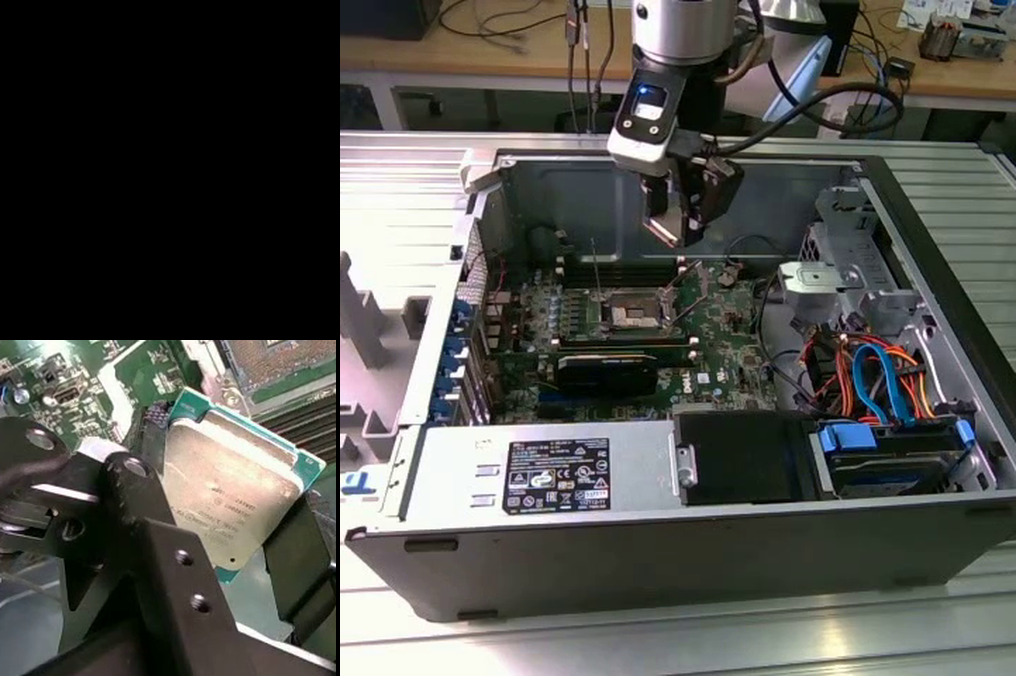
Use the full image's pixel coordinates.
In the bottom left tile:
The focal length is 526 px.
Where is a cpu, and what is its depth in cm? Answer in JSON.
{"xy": [226, 490], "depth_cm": 14.7}
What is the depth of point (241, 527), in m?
0.152
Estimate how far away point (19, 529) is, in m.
0.109
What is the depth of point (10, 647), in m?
0.302
